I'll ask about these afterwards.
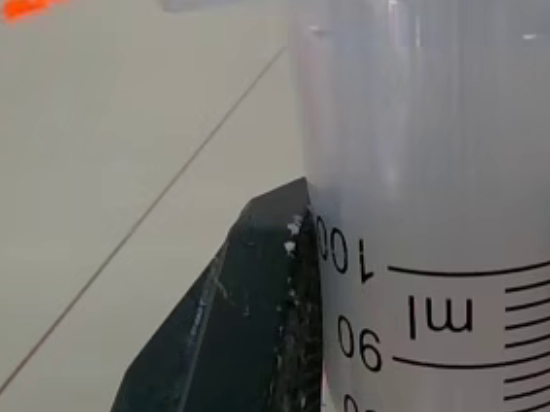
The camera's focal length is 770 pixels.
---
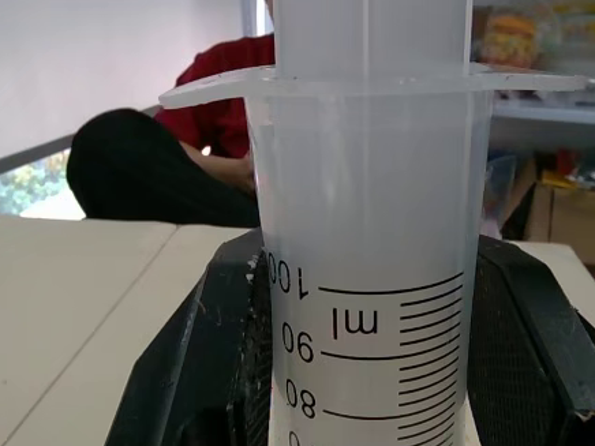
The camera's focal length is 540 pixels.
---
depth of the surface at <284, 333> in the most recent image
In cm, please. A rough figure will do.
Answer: 8 centimeters.
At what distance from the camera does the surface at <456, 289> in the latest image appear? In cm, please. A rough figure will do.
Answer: 8 centimeters.
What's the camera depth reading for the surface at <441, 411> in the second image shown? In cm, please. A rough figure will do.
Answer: 8 centimeters.
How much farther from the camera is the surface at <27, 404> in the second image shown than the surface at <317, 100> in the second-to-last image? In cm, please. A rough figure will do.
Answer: 24 centimeters.
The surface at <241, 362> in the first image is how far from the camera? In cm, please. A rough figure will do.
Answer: 7 centimeters.
